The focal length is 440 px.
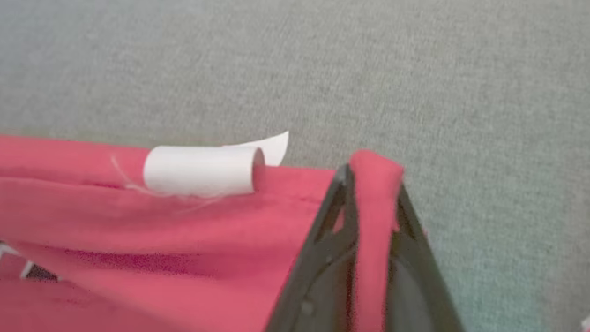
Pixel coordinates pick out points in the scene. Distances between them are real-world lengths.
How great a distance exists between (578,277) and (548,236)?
0.056 feet

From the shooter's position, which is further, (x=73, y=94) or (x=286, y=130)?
(x=73, y=94)

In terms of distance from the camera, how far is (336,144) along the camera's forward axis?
18.9 cm

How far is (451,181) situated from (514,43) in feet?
0.286

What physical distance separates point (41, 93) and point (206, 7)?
99 millimetres

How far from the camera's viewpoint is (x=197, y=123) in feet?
0.694

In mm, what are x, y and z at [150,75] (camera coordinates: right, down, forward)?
(-74, -47, 235)

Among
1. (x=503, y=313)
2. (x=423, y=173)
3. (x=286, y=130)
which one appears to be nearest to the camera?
(x=503, y=313)

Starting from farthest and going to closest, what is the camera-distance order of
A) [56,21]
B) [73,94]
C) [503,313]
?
[56,21] > [73,94] > [503,313]

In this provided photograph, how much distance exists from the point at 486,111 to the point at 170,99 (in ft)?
0.495

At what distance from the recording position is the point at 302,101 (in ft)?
0.672

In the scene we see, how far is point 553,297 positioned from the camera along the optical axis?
0.141 m

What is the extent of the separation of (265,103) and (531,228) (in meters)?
0.128

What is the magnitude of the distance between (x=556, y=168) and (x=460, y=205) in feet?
0.140

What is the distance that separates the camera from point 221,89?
219mm

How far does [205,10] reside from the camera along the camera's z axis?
26.0 cm

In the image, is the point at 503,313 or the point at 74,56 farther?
the point at 74,56

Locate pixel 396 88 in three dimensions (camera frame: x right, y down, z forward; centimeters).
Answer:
(4.7, -3.6, 19.8)

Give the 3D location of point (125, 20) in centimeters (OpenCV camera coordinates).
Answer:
(-9.9, -8.6, 26.8)

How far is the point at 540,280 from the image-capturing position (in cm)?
14.5

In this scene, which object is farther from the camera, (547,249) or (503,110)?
(503,110)

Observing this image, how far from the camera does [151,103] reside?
225 mm

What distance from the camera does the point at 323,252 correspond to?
0.255ft
